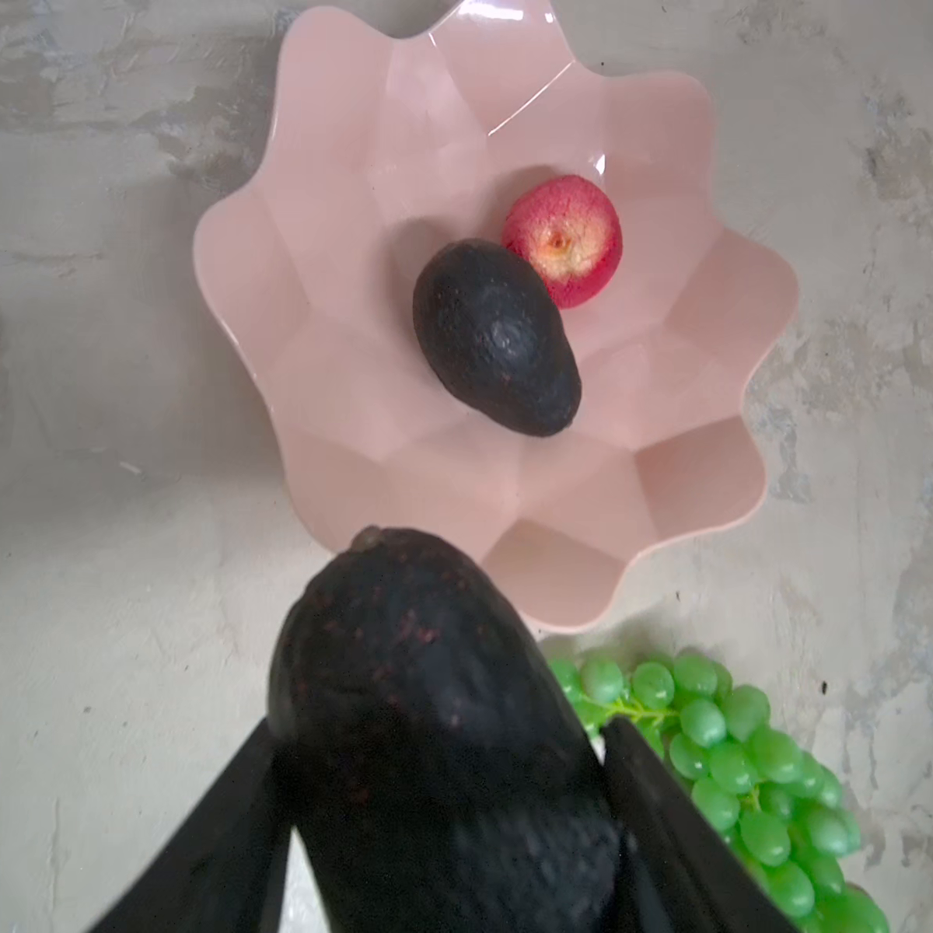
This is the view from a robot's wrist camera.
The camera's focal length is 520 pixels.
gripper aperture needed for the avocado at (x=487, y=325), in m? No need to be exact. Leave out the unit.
0.06
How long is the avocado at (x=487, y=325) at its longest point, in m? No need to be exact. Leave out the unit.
0.09
